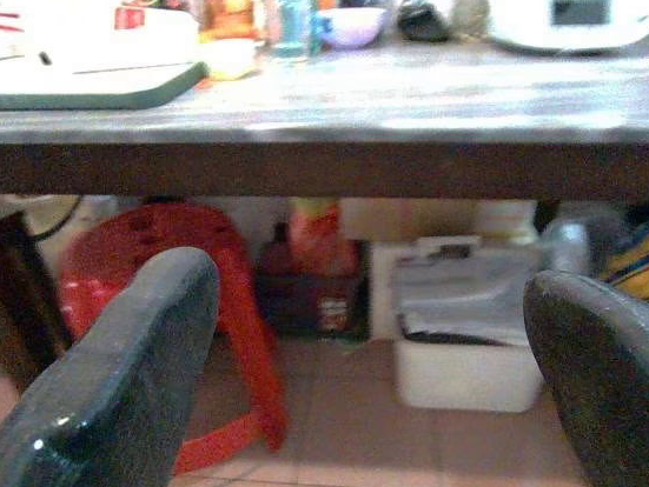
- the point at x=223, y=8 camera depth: 961 mm
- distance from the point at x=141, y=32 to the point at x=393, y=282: 626 mm
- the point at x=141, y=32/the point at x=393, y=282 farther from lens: the point at x=393, y=282
